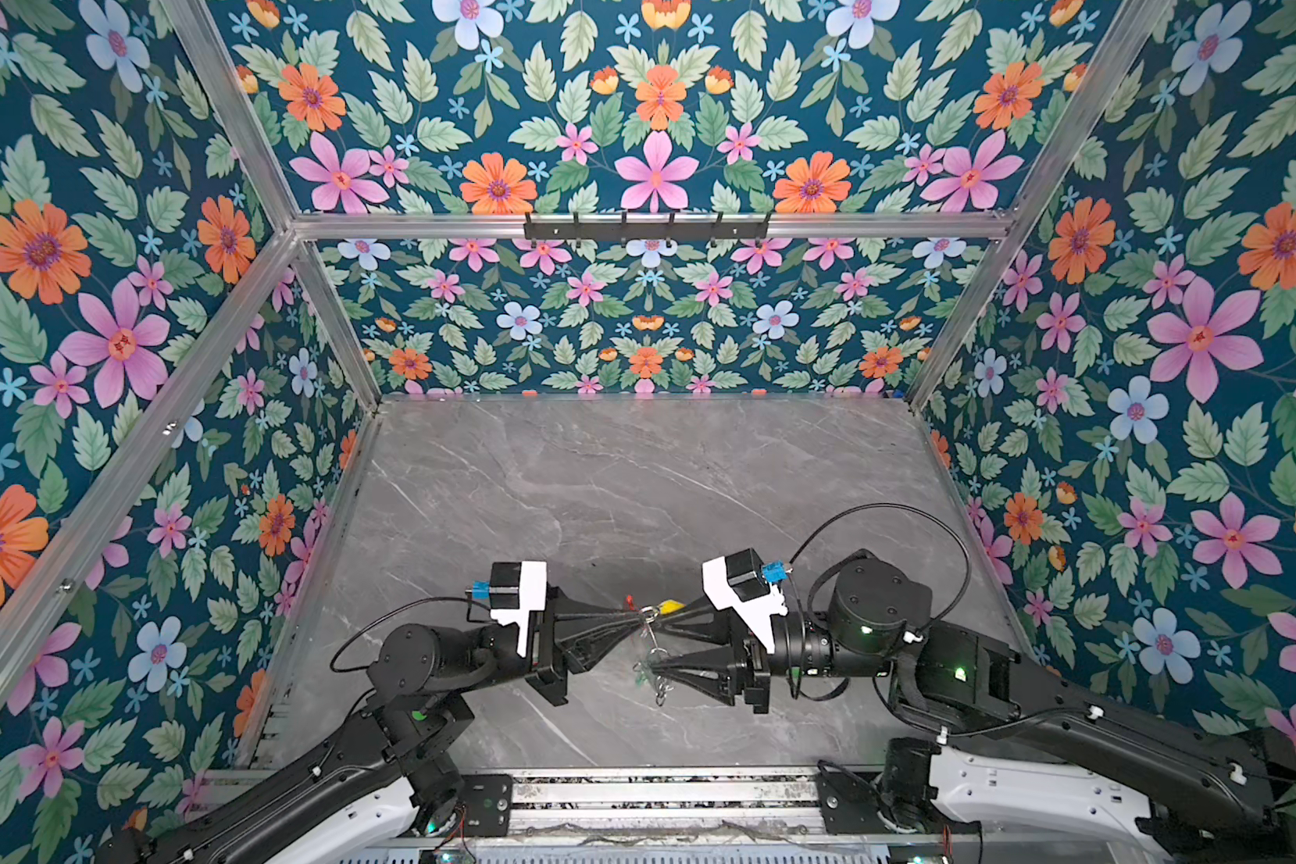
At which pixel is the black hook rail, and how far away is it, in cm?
(626, 230), 94.5 cm
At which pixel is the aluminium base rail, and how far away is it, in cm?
(594, 808), 76.9 cm
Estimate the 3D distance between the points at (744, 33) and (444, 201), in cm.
50.2
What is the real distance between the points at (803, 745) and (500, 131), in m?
0.99
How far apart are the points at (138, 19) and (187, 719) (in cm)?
87.0
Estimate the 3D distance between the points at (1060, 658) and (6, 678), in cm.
128.3
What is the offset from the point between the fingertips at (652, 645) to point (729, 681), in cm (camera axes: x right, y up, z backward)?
6.5, -2.1, 3.0
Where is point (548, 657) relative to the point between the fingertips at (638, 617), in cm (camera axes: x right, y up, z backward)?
-7.9, -2.6, 2.9
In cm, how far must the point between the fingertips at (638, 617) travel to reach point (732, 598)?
10.1
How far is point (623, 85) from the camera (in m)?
0.80
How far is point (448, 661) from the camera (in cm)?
49.1
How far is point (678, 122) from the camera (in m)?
0.84
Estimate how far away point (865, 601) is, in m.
0.44
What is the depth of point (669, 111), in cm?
82.5
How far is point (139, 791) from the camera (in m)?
0.68
